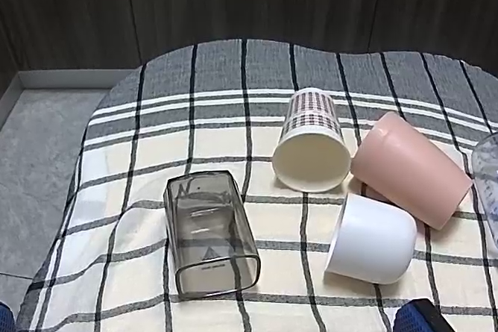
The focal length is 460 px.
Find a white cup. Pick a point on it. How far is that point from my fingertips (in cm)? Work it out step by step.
Where the fingertips would meet: at (202, 293), depth ≈ 13.1 cm
White cup: at (373, 244), depth ≈ 33.4 cm
Ahead = object depth − fingertip depth = 33.4 − 13.1 = 20.3 cm
Right of the fingertips ≈ 13.1 cm
Down from the fingertips ≈ 2.0 cm
Total distance = √(ahead² + right² + down²) = √(20.3² + 13.1² + 2.0²) = 24.2 cm
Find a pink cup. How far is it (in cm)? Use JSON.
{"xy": [397, 160], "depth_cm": 38.7}
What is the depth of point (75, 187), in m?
0.470
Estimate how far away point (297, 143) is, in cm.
40.7
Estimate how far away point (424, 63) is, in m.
0.569
